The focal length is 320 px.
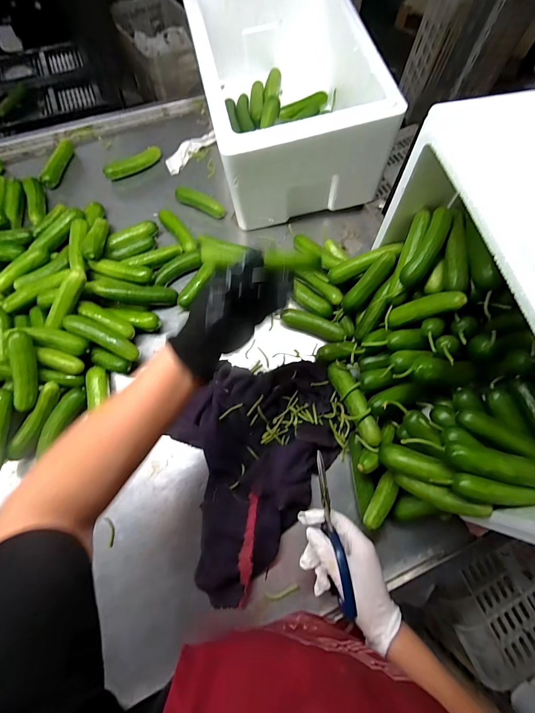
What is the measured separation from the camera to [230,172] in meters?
0.496

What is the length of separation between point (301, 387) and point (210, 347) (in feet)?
0.788

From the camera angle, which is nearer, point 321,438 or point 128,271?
point 321,438

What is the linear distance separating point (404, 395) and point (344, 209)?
0.433m

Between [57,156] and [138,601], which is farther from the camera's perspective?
[57,156]

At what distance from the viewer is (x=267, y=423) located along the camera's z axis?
0.514 metres

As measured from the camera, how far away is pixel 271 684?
0.233 meters

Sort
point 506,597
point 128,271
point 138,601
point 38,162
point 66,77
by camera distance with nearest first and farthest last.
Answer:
point 138,601
point 128,271
point 506,597
point 38,162
point 66,77

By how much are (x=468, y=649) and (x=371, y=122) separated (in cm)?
98.9

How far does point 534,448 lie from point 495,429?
0.038 meters

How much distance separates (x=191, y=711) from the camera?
20.9 cm

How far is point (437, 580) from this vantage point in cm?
67.8

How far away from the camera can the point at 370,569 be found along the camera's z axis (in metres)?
0.366

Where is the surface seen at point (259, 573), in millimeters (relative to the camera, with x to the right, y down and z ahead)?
(-10, 293, 450)

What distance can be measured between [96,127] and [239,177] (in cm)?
49.7

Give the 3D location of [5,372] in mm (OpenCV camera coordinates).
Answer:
(-412, 23, 509)

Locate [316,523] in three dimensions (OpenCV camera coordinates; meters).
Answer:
(0.064, 0.210, 0.414)

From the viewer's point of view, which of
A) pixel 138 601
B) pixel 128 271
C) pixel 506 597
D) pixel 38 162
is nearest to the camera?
pixel 138 601

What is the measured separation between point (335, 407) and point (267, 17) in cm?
83.2

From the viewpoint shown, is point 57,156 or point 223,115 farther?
point 57,156

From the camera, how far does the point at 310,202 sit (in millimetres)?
617

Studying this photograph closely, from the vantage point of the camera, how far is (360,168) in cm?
54.9

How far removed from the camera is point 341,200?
0.625 meters
